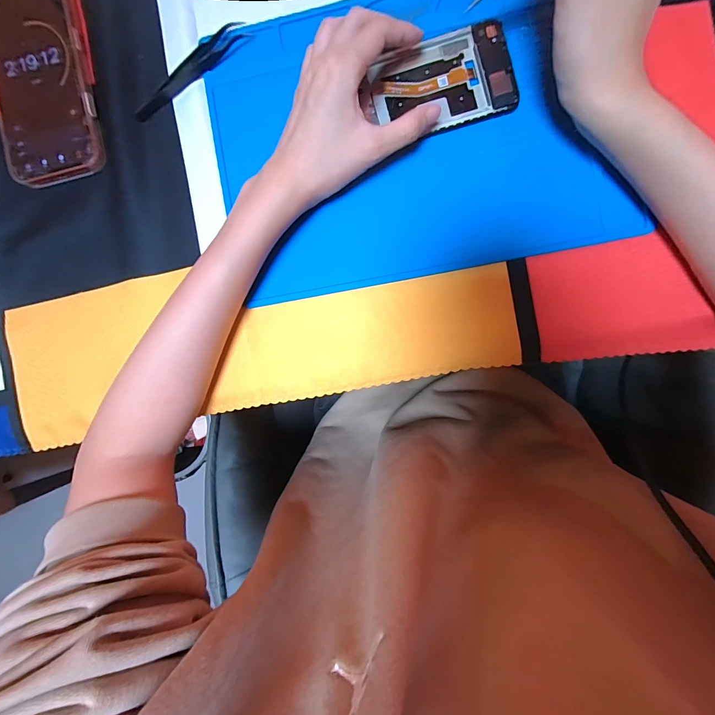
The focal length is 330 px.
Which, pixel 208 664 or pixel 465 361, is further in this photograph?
pixel 465 361

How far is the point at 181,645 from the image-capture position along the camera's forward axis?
16.0 centimetres

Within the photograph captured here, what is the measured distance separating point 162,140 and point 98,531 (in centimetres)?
29.4

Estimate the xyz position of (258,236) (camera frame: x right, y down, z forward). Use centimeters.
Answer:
(-6.9, -8.5, 22.7)

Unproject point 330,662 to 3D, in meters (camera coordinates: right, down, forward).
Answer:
(-0.013, 0.149, 0.167)

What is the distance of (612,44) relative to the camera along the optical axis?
0.599 ft

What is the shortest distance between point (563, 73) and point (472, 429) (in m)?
0.31

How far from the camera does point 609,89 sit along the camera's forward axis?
19.4cm

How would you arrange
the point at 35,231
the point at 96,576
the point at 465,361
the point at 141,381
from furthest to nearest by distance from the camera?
the point at 35,231 → the point at 465,361 → the point at 141,381 → the point at 96,576

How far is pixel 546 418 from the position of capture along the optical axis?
0.40 metres

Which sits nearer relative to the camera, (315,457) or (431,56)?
(431,56)

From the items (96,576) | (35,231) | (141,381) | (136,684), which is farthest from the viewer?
(35,231)

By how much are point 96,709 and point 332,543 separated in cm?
16.6

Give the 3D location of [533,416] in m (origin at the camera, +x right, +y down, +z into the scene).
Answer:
(0.210, 0.070, 0.397)

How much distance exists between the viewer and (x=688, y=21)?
0.24 metres

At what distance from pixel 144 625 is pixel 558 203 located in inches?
14.18

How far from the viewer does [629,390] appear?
46.8 centimetres

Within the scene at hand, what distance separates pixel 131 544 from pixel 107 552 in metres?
0.01

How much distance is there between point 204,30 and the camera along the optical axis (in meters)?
0.27

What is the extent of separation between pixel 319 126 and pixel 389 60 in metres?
0.10

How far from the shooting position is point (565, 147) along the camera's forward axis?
243 millimetres

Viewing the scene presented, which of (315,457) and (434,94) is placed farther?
(315,457)

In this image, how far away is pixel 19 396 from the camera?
296mm
